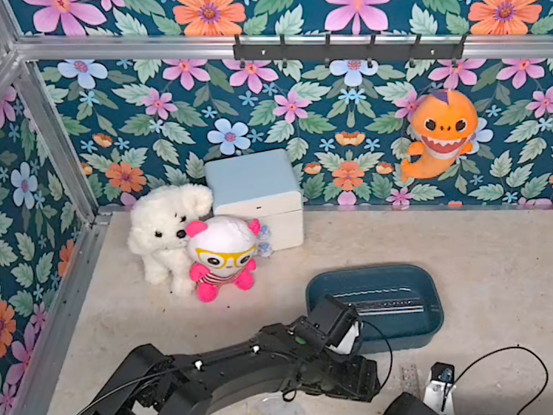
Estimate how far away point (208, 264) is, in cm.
97.9
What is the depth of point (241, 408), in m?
0.94
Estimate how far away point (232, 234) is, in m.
0.96
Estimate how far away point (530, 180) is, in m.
1.22
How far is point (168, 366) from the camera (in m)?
0.53
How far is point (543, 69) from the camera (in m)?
1.01
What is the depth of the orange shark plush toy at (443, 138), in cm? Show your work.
Edge pixels: (414, 133), (472, 144)
Actual span ≈ 10.8 cm
Span in the image = √((472 - 414)² + (144 - 133)²) = 59 px
Focal length ≈ 540 px
Depth = focal length × actual span / span in the image = 540 × 10.8 / 59 = 98.8 cm
